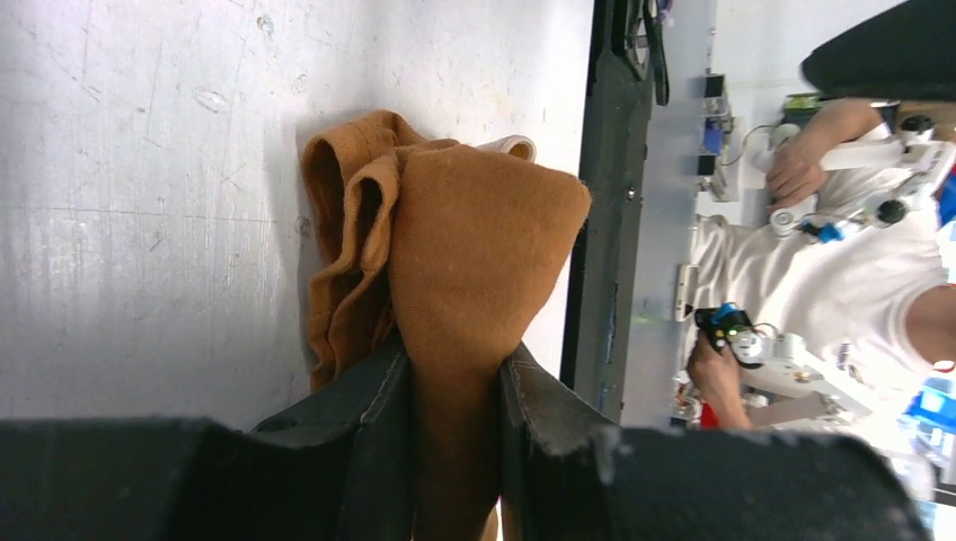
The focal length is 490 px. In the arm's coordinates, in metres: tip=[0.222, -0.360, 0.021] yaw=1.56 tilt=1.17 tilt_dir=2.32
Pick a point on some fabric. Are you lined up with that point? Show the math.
Fabric: pixel (449, 219)
Going straight down, the gripper lands at: (415, 323)
Gap right in the image ≈ -0.030 m (as if seen from straight overhead; perspective puts the point's pixel right of the landing spot)
Gap up in the image ≈ 0.038 m
Image right, in the arm's axes = (cos(yaw), sin(yaw)) = (cos(1.56), sin(1.56)) = (0.011, 1.000)
Image up, in the arm's axes = (-sin(yaw), cos(yaw)) = (-1.000, 0.011)
Move = gap right × image right + gap up × image up = -0.030 × (0.011, 1.000) + 0.038 × (-1.000, 0.011) = (-0.038, -0.030) m
Goal = tip + move = (0.222, -0.360) + (-0.038, -0.030) = (0.184, -0.390) m
Distance to move = √((-0.038)² + (-0.030)²) = 0.048 m
Lined up (within 0.02 m)? 0.048 ≥ 0.02, so no
